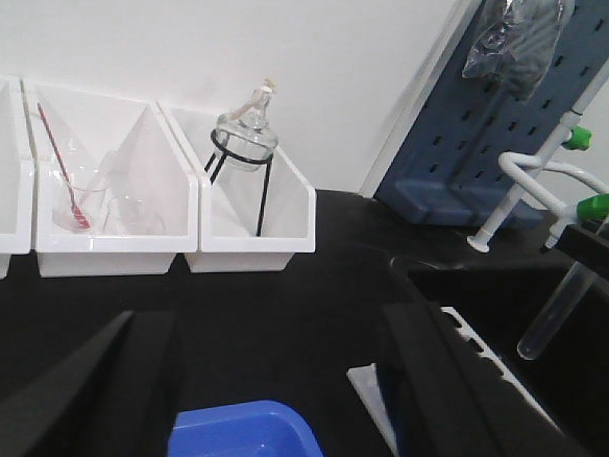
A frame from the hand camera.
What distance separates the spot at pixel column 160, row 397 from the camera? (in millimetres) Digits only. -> 94
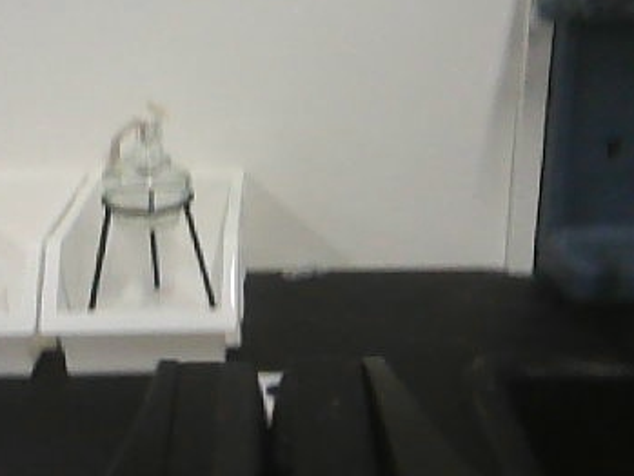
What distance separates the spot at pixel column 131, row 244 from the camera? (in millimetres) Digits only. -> 888
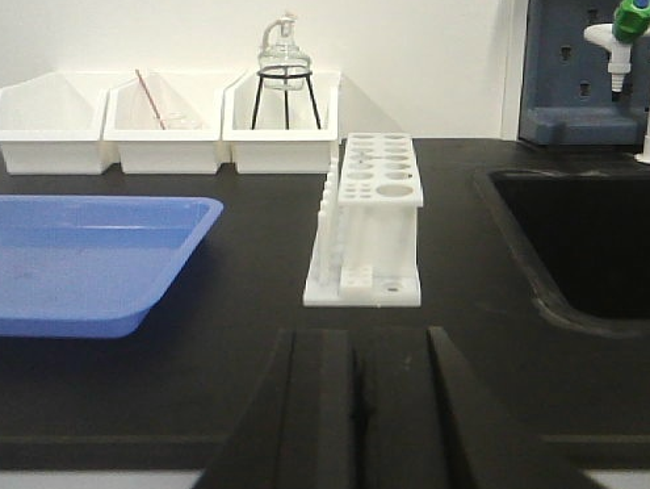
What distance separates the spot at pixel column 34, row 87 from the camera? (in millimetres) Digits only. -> 997
